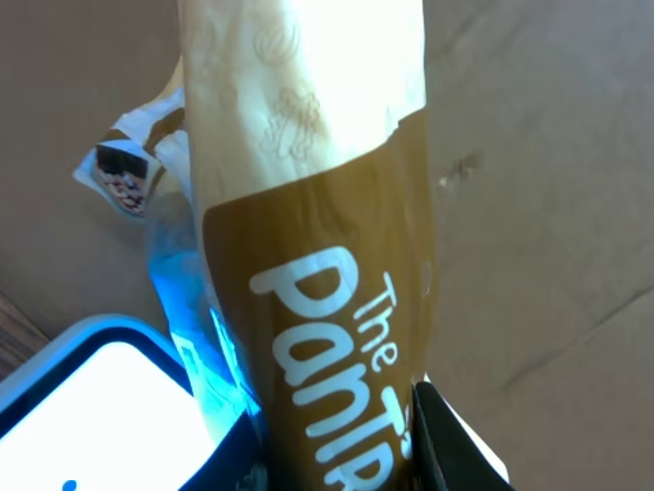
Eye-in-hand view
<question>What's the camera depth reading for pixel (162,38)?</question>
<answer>About 0.234 metres from the camera.</answer>
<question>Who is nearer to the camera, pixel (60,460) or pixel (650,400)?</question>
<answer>Pixel (60,460), it seems.</answer>
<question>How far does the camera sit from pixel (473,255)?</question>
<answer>I'd say 0.224 metres.</answer>
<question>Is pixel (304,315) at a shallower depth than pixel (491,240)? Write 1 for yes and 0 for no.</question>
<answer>1</answer>
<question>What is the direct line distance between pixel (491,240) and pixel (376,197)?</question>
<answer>Around 0.173 metres.</answer>
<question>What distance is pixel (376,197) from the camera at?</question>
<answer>It's about 0.065 metres away.</answer>
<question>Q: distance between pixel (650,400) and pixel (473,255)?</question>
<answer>My estimate is 0.122 metres.</answer>
